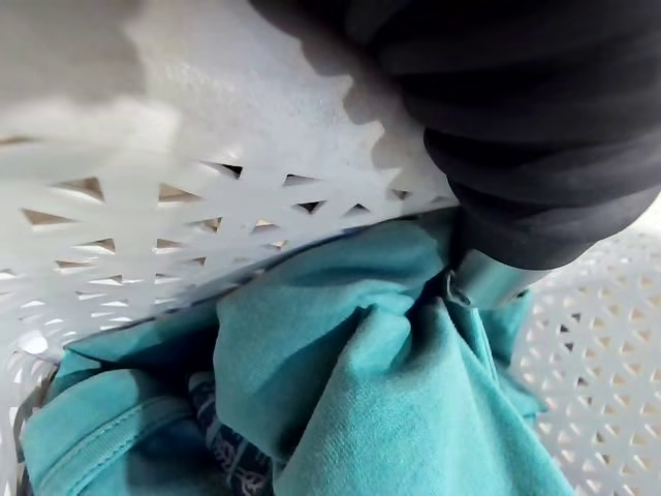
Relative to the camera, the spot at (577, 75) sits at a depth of 4 cm.
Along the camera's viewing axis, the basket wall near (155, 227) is 7 cm out.
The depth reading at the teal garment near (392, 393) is 7 cm.
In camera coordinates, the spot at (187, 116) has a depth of 6 cm.
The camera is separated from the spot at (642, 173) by 6 cm.
